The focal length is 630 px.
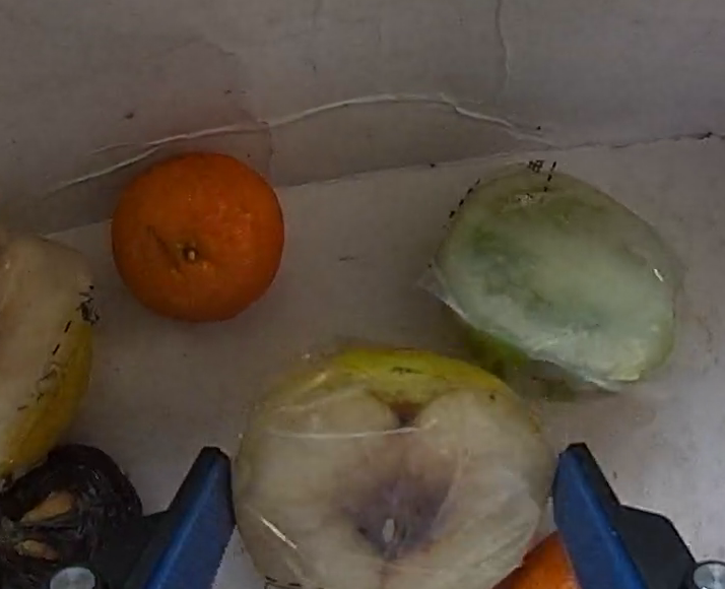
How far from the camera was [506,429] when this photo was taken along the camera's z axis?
105mm

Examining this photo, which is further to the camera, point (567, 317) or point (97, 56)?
point (567, 317)

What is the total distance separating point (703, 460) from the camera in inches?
6.04

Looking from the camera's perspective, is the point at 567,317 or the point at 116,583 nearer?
the point at 116,583

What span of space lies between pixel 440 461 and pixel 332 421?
0.020 metres

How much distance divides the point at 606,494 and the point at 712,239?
4.38 inches

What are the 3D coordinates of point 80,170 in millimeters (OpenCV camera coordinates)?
(-62, -27, 126)

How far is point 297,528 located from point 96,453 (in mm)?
56

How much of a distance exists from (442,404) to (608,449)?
0.071 m

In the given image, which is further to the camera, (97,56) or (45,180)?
(45,180)

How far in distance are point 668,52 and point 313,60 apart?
0.271 ft

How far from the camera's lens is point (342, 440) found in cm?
10.5

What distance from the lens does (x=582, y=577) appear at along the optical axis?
0.297ft

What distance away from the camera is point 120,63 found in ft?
0.321

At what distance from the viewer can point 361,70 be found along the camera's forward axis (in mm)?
121

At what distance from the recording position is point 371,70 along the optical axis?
122mm

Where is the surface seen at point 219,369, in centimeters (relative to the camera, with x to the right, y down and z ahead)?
(-3.4, 1.8, 14.6)

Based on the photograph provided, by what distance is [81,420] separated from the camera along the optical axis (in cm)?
13.9

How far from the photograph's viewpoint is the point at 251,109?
0.409 feet

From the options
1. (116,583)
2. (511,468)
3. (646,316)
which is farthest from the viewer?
(646,316)

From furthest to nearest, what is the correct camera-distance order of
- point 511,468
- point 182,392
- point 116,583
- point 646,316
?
1. point 182,392
2. point 646,316
3. point 511,468
4. point 116,583

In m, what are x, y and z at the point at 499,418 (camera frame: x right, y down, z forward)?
(0.024, 0.022, 0.106)

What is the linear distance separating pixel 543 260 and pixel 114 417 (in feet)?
0.345
